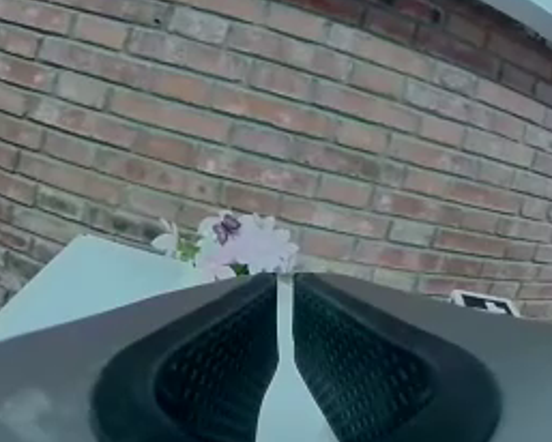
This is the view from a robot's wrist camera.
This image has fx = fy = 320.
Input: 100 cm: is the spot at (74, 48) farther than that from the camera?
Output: nope
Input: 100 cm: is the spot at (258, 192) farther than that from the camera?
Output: nope
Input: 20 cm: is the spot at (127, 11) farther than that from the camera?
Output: yep
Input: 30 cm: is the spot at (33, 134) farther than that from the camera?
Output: yep
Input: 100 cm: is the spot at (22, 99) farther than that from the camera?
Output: nope
